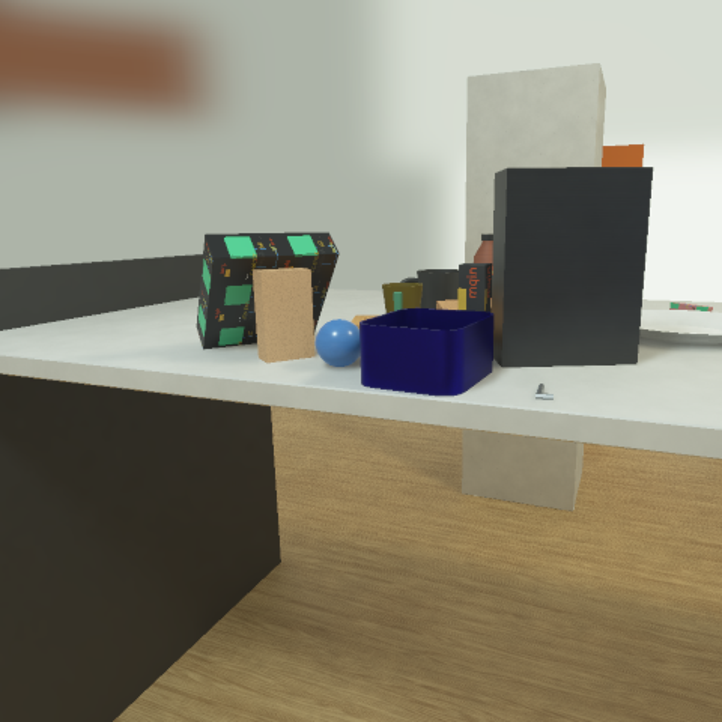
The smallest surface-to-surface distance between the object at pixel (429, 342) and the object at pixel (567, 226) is 1.5 cm.
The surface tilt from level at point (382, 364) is 90 deg.
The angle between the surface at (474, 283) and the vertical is 0 deg.
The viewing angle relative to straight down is 77 deg.
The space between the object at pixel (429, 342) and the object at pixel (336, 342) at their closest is 3.1 cm.
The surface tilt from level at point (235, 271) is 50 deg.
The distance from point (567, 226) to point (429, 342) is 23.2 cm.
